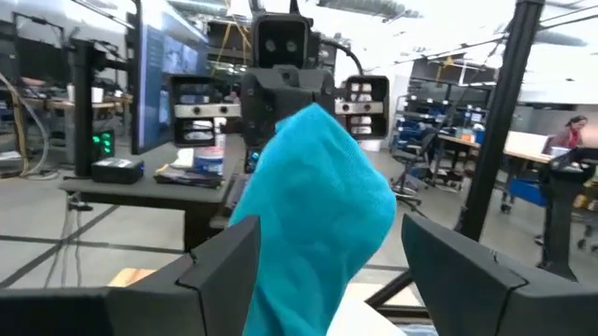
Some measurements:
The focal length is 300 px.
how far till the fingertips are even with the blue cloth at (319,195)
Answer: 3.8 centimeters
